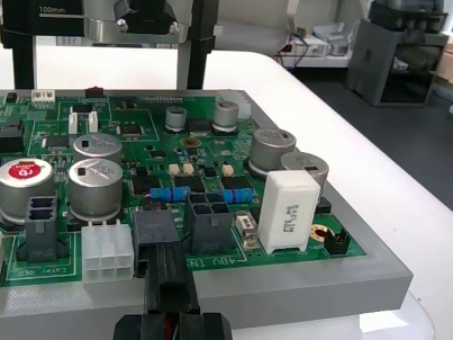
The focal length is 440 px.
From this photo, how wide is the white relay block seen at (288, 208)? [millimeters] around 16 millimeters
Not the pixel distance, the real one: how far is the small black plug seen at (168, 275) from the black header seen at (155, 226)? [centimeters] around 2.2 centimeters
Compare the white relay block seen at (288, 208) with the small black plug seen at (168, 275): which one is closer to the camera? the small black plug
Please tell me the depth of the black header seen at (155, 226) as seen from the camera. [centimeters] around 13.3 centimeters
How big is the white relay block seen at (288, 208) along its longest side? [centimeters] around 2.5 centimeters
